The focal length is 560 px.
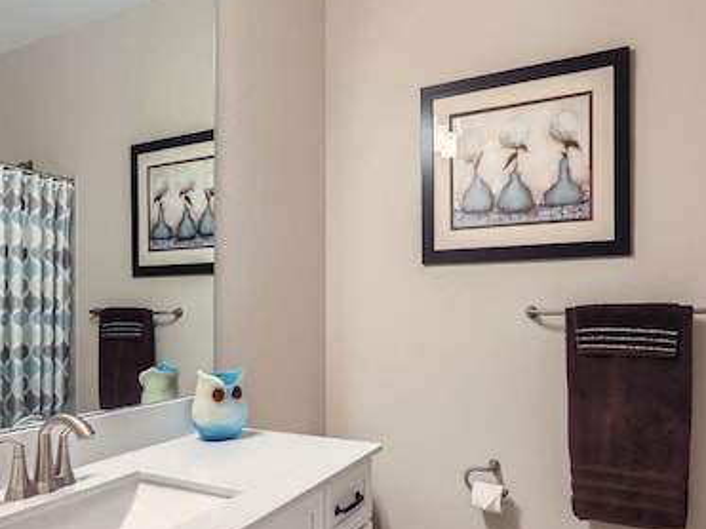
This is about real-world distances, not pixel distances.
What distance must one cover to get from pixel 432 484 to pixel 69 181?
158 cm

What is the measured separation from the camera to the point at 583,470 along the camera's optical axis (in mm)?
1757

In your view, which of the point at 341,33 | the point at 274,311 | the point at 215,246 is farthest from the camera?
the point at 341,33

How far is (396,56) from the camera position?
7.25ft

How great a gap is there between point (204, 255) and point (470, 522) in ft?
4.39

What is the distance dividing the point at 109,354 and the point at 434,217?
1.24 m

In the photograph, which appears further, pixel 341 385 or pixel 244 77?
pixel 341 385

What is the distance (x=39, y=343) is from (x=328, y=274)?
1259mm

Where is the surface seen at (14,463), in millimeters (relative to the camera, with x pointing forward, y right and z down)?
(923, -613, 359)

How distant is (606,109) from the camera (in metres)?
1.89

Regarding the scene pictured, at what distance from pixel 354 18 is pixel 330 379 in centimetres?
144

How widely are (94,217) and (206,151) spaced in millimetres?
397

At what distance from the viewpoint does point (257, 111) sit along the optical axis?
1.85m

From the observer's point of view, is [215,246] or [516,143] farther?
[516,143]

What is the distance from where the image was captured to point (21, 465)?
0.93 metres

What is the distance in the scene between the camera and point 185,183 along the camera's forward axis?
1527 mm

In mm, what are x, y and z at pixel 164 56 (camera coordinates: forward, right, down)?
(1518, -517, -560)

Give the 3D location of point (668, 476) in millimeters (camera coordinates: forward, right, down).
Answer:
(1679, 920, 631)

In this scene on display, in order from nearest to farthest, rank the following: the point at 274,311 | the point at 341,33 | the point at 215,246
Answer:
the point at 215,246 → the point at 274,311 → the point at 341,33

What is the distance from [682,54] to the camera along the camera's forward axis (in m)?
1.83

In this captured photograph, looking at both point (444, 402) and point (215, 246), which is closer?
point (215, 246)

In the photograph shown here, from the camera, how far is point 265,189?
6.13 ft

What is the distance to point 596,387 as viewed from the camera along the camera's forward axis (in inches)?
69.6
